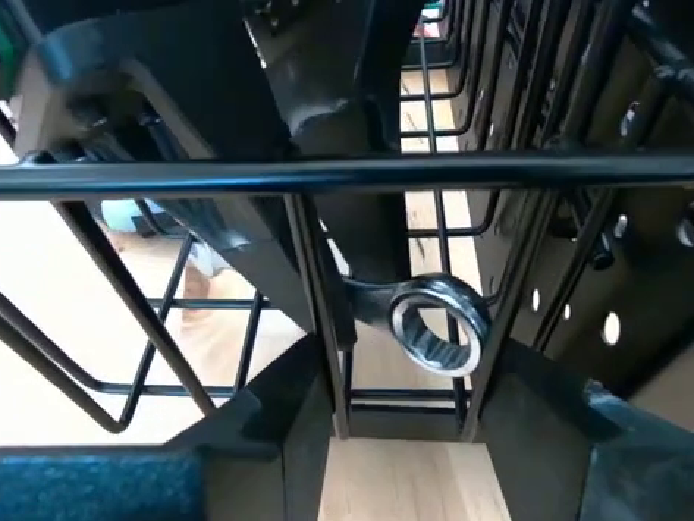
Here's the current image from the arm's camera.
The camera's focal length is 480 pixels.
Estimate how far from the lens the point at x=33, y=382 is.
168 mm.
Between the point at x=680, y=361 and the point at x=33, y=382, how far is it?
191 mm.
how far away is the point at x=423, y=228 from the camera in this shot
216 mm.
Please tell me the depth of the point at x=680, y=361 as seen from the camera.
73 mm.
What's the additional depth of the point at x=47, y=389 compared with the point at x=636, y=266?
85 mm.
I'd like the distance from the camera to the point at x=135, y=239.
212 mm.
